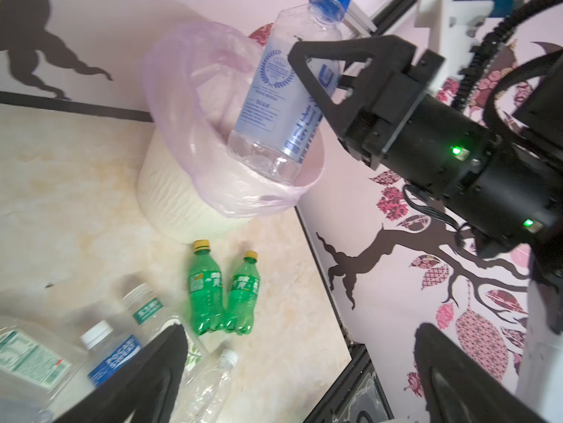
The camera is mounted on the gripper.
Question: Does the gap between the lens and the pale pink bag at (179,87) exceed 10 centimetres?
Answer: Yep.

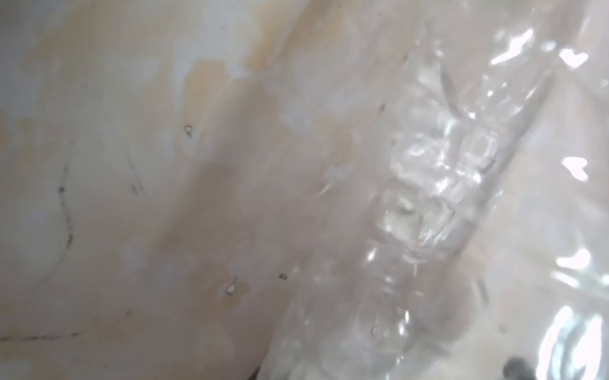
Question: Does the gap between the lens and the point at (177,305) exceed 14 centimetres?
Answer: Nope.

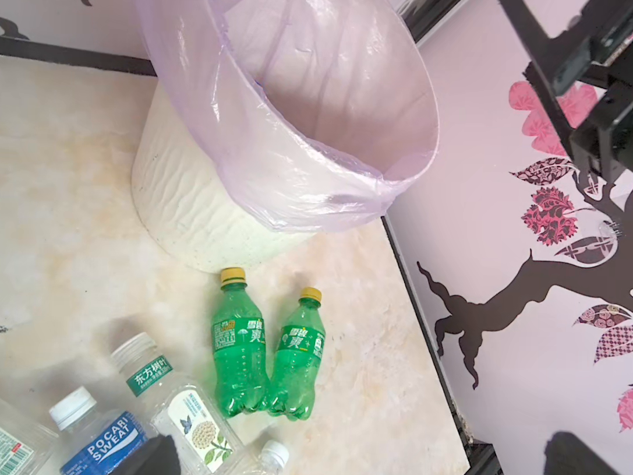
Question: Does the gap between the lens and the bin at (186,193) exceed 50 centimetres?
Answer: Nope.

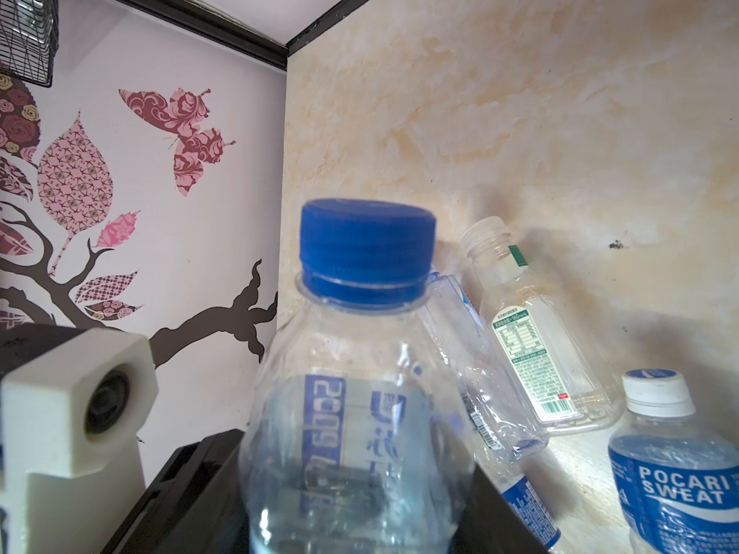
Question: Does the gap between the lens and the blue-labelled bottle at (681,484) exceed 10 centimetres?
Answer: Yep.

